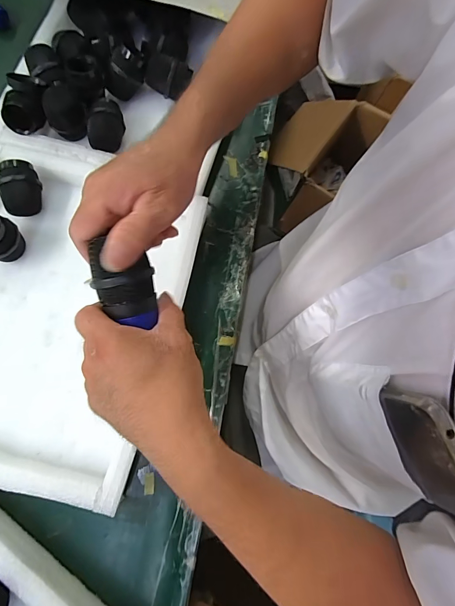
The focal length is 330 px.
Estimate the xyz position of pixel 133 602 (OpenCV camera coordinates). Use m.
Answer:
(-0.096, 0.297, 0.330)

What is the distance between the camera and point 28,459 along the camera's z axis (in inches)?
12.68

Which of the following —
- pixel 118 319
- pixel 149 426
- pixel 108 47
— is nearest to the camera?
pixel 149 426

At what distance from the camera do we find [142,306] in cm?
24.2

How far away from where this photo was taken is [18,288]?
36.3cm

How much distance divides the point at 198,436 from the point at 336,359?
0.16m

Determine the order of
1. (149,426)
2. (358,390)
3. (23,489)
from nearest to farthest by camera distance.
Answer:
(149,426)
(358,390)
(23,489)

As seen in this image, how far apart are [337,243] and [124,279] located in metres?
0.19

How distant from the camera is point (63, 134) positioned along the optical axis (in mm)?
397

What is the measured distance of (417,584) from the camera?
21.9cm

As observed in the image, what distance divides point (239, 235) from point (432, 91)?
246 millimetres

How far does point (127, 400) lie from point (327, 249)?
21.4cm

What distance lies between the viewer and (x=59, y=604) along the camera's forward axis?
0.29 metres

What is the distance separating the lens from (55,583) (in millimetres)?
299

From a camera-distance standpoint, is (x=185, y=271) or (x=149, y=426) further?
(x=185, y=271)

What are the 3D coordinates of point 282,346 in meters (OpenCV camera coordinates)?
(0.062, 0.049, 0.394)

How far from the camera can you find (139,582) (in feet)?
1.09

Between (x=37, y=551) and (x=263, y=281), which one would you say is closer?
(x=37, y=551)

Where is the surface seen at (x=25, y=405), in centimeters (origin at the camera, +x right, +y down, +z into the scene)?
(-22.3, 11.1, 34.1)

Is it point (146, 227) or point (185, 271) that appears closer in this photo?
point (146, 227)

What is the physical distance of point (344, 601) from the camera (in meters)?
0.21

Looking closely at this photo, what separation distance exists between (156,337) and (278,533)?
146mm

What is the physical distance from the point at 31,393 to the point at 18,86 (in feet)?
1.19
